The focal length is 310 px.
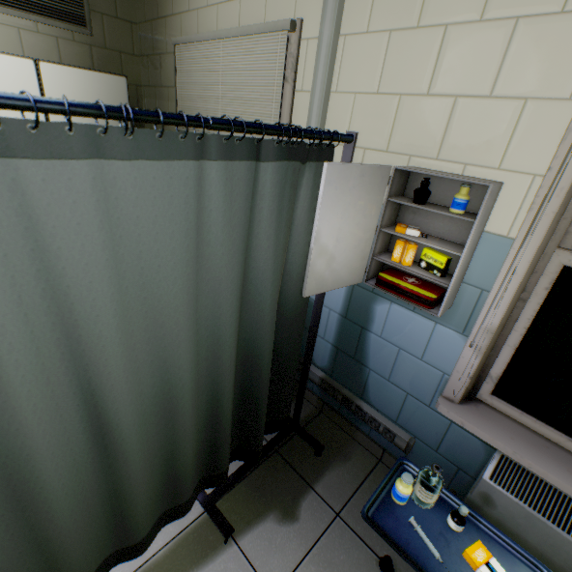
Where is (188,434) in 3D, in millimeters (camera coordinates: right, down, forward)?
(-399, 605, 1274)

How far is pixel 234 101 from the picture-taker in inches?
83.4

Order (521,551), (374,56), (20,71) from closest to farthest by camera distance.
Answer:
(521,551)
(374,56)
(20,71)

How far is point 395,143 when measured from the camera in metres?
1.51

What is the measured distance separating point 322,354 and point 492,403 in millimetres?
1019

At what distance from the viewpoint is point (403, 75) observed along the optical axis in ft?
4.61

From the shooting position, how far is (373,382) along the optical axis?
6.52ft

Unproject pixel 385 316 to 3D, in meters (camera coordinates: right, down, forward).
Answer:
(0.57, 0.17, 1.80)

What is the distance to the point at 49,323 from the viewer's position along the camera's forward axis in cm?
74

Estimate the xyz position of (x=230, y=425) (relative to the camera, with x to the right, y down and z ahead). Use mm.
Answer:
(-266, 662, 1481)

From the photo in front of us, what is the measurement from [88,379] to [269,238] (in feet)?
2.38

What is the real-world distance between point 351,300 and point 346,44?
1.37 meters

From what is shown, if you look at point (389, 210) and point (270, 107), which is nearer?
point (389, 210)

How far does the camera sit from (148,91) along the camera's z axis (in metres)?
2.99

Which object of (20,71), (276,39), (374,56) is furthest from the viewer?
(20,71)

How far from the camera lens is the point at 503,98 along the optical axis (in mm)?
1189

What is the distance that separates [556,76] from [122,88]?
280 cm

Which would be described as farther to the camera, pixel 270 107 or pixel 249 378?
pixel 270 107

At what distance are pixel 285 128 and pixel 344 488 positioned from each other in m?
1.99

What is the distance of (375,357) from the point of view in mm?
1928

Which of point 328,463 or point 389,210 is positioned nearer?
point 389,210

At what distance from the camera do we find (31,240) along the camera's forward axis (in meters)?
0.64

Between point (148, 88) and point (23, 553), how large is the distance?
3.47 m
